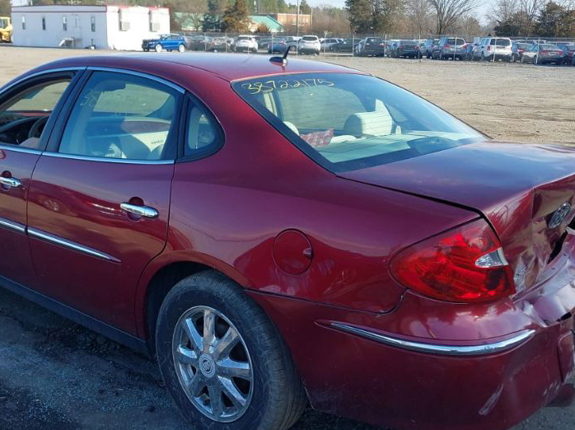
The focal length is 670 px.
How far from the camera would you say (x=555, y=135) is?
461 inches

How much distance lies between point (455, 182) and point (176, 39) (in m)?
58.9

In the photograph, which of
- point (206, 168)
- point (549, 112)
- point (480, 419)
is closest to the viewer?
point (480, 419)

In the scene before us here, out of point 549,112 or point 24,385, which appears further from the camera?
point 549,112

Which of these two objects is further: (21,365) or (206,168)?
(21,365)

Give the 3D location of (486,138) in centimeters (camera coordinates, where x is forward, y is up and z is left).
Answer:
(358, 41, -106)

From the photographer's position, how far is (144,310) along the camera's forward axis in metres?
3.21

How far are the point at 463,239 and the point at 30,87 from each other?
3.00 metres

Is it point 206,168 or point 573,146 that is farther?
point 573,146

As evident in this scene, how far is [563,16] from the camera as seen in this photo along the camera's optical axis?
195ft

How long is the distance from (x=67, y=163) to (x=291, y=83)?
4.10 feet

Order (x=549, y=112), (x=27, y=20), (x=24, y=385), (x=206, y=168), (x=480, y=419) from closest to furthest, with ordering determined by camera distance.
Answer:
(x=480, y=419) < (x=206, y=168) < (x=24, y=385) < (x=549, y=112) < (x=27, y=20)

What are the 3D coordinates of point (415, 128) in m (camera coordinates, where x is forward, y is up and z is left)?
(3.49, 0.45, -0.67)

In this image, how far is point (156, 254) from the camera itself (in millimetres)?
3004

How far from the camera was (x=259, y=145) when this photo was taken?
283 centimetres

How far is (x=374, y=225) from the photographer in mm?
2409

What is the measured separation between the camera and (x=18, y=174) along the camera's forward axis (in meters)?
3.72

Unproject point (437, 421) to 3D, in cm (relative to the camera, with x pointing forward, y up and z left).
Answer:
(244, -74, -54)

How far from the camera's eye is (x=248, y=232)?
8.75ft

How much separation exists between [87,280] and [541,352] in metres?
2.18

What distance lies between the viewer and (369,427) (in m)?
3.18

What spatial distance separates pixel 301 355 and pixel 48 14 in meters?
69.4

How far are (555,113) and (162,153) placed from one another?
14.1 m
